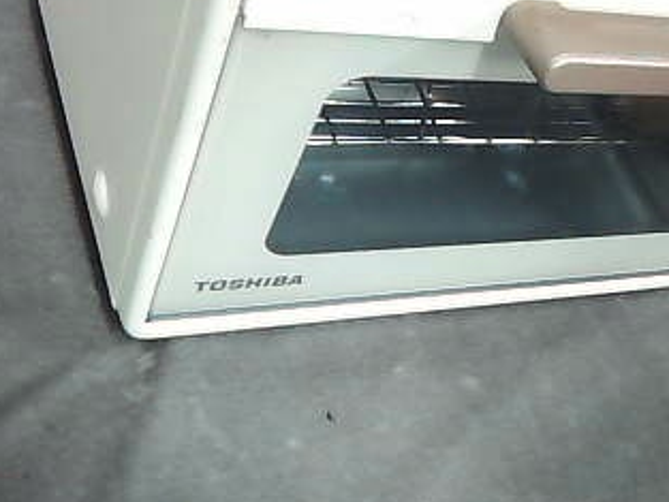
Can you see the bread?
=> no
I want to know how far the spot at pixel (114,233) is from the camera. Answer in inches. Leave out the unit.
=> 13.6
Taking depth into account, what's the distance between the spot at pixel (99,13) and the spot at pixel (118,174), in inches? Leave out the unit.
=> 2.1
